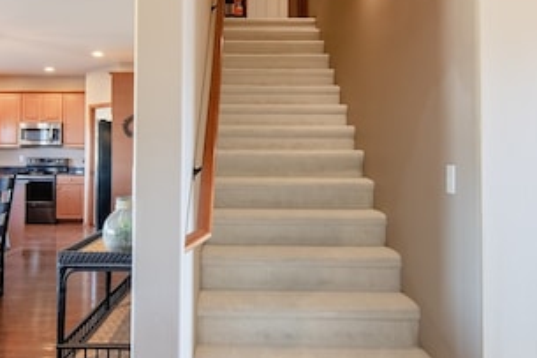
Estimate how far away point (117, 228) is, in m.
2.502
